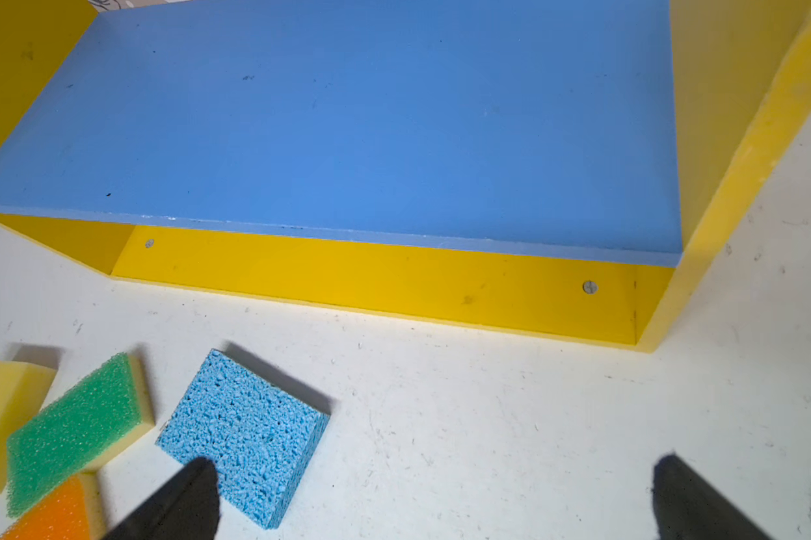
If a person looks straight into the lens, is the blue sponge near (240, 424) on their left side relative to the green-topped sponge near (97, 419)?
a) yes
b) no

a) yes

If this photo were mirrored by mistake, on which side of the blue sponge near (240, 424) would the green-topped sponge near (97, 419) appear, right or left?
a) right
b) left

a) right

